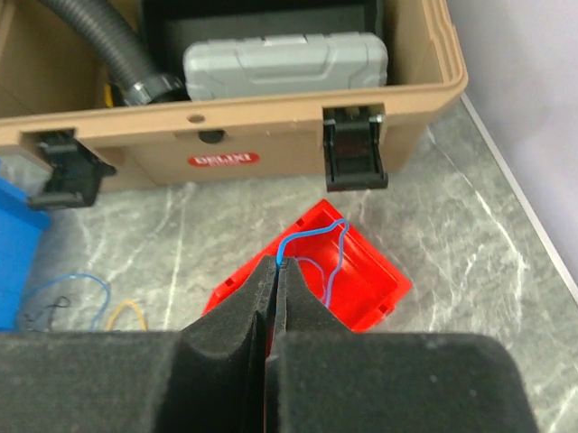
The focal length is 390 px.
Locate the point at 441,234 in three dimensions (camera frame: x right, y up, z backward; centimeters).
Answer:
(17.5, -2.1, -44.8)

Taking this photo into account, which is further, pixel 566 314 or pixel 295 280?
pixel 566 314

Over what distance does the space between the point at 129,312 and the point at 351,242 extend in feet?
0.863

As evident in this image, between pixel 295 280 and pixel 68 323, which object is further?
pixel 68 323

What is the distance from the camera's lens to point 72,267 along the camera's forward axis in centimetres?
47.1

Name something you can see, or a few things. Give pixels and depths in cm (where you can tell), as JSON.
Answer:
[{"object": "grey case", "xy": [283, 59], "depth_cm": 37.2}, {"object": "thin blue cable", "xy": [340, 245]}, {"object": "red bin", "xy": [355, 271], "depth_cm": 43.6}]

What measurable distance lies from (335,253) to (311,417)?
420 mm

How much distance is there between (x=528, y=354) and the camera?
1.301ft

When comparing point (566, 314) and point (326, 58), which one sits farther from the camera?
point (566, 314)

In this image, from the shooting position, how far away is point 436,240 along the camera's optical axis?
446mm

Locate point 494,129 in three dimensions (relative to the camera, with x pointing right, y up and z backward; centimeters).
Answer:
(27.2, 11.5, -51.2)

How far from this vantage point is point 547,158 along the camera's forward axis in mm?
435

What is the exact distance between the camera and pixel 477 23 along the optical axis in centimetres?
47.9

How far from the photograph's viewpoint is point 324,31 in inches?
18.66

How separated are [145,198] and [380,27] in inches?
13.54

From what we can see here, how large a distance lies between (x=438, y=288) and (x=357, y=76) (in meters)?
0.241

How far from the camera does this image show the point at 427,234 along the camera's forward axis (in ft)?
1.474

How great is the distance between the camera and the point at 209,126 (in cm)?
32.0
